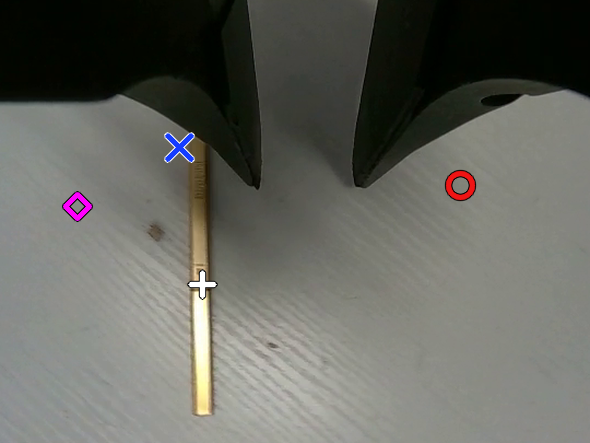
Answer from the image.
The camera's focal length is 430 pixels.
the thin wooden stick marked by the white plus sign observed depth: 5.6 inches.
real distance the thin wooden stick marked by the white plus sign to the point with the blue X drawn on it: 1.9 inches.
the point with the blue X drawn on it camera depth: 5.9 inches.
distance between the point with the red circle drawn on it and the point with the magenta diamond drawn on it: 5.4 inches.
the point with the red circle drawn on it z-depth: 6.3 inches.
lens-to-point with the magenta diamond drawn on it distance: 5.7 inches.
